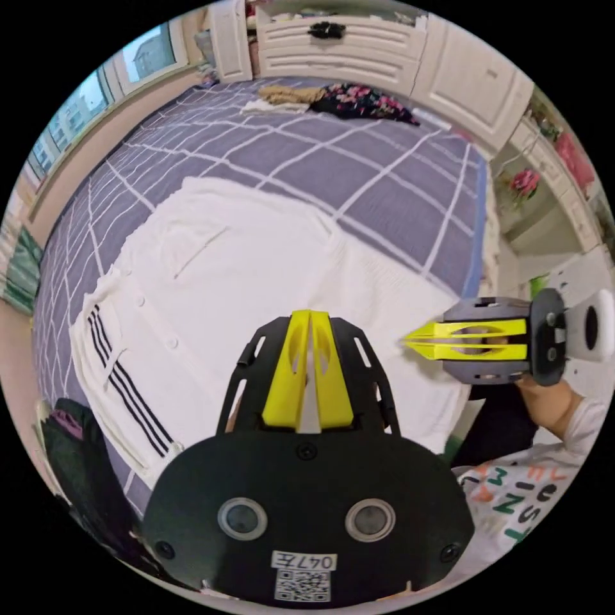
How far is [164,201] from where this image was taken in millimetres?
261

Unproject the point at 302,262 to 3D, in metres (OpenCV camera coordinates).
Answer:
(-0.010, -0.061, 0.222)

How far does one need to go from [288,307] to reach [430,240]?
25.5 centimetres

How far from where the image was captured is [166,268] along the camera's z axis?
0.21 meters

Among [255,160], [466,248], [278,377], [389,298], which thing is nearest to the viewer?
[278,377]

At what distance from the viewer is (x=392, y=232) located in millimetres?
247

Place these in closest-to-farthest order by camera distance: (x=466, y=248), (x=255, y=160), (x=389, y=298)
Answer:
(x=389, y=298), (x=466, y=248), (x=255, y=160)

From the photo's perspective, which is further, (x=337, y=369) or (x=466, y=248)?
(x=466, y=248)

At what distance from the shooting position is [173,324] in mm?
197

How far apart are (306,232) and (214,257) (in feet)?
0.43

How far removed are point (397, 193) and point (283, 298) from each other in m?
0.29

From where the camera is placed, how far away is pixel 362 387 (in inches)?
2.82

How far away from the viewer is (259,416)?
0.06 m

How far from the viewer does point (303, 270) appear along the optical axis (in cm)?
21.9

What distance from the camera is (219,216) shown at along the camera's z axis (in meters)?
0.24

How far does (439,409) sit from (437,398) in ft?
0.05

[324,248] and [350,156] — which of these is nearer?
[324,248]

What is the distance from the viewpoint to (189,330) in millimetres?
197

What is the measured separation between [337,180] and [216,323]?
307 mm

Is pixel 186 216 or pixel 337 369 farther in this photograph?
pixel 186 216

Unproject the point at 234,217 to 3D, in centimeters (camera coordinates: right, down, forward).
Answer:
(-11.6, -14.4, 24.0)

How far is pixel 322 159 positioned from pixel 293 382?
1.324 ft

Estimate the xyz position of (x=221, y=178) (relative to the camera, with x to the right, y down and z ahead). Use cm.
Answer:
(-17.4, -26.3, 27.2)
